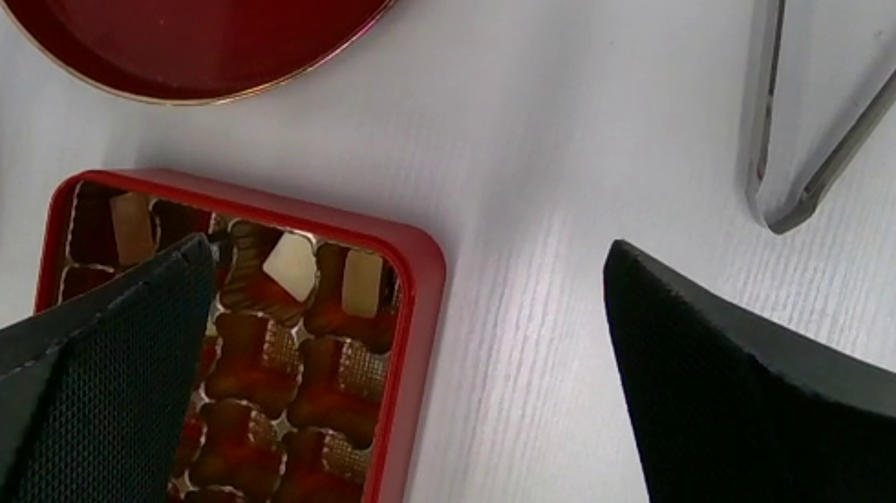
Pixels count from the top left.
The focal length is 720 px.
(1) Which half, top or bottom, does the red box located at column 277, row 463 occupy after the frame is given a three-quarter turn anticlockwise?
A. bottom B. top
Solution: B
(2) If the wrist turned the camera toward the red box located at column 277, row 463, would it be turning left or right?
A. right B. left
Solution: B
